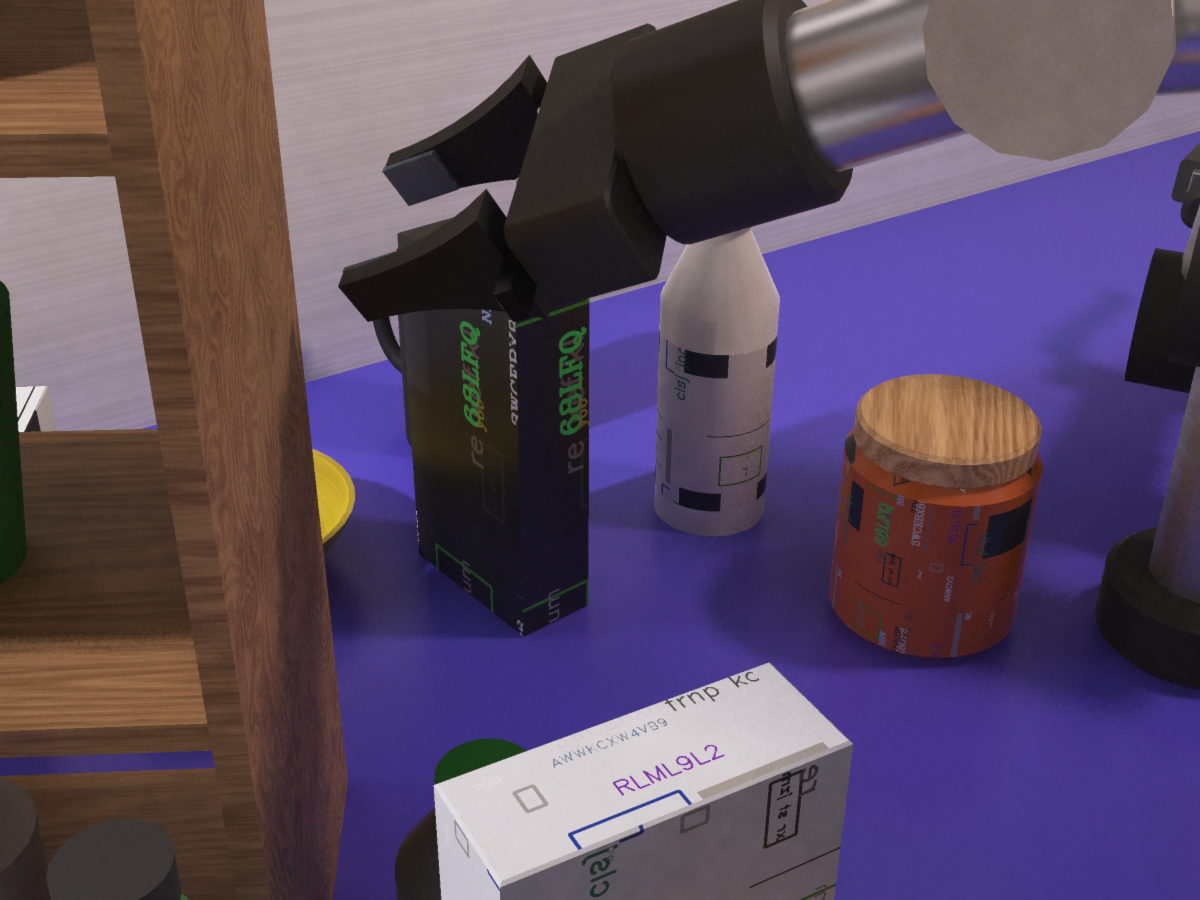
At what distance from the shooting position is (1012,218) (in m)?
1.119

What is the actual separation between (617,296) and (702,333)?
12.23 inches

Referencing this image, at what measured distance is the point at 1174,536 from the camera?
637mm

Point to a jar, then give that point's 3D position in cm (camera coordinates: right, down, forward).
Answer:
(935, 515), at (14.0, 2.7, 61.5)

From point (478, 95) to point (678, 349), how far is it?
258 mm

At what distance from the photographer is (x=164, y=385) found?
32.5 centimetres

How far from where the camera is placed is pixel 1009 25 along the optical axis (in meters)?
0.363

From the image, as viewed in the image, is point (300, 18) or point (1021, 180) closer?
point (300, 18)

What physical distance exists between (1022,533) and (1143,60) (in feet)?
1.031

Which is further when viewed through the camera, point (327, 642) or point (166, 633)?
point (327, 642)

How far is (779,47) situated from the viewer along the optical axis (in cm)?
39.5

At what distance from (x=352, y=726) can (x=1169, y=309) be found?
41.1 cm

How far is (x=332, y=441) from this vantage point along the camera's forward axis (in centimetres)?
82.3

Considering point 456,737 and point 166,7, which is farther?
point 456,737

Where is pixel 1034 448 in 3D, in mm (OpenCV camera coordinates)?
(183, -1, 620)

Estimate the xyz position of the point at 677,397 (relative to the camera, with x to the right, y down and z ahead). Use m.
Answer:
(0.038, -0.025, 0.712)

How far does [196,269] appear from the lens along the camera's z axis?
1.093 feet

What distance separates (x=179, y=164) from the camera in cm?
31.9
